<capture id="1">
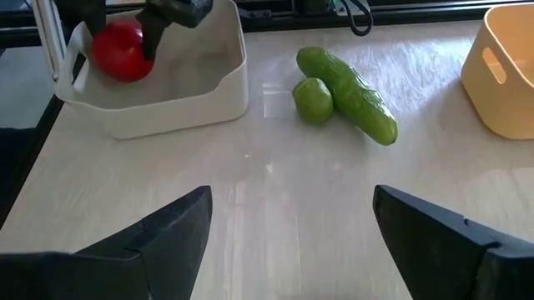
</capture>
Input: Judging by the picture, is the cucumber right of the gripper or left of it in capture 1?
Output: right
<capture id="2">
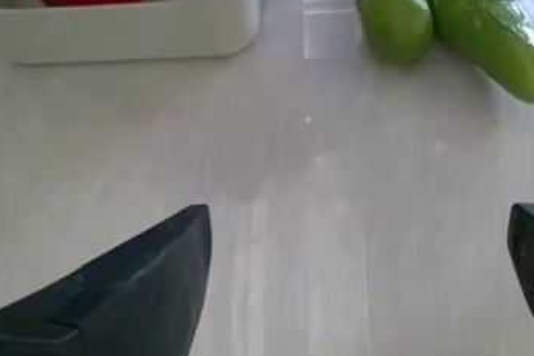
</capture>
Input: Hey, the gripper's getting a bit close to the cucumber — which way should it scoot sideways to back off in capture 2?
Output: left
